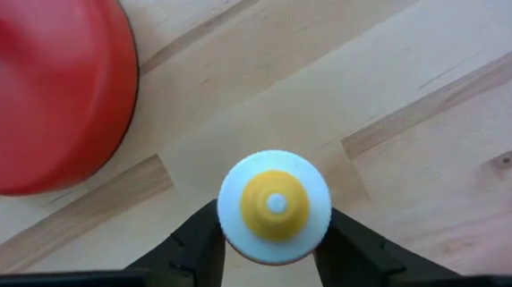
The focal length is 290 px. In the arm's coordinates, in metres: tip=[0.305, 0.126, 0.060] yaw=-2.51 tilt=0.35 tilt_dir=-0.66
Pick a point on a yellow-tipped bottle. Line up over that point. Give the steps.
Yellow-tipped bottle: at (274, 207)
Going straight down, the gripper lands at: (272, 214)
Error right in the image ~ 0.001 m
Error up in the image ~ 0.008 m
Image right, in the arm's axes = (cos(yaw), sin(yaw)) = (cos(-2.51), sin(-2.51)) = (-0.807, -0.590)
Image up, in the arm's axes = (-sin(yaw), cos(yaw)) = (0.590, -0.807)
Move = error right * image right + error up * image up = 0.001 * (-0.807, -0.590) + 0.008 * (0.590, -0.807) = (0.004, -0.007) m
Target = tip + move = (0.305, 0.126) + (0.004, -0.007) = (0.309, 0.119) m
Distance to move = sqrt(0.004**2 + (-0.007)**2) = 0.008 m
Lined up before the move (within 0.02 m)? 0.008 < 0.02, so yes
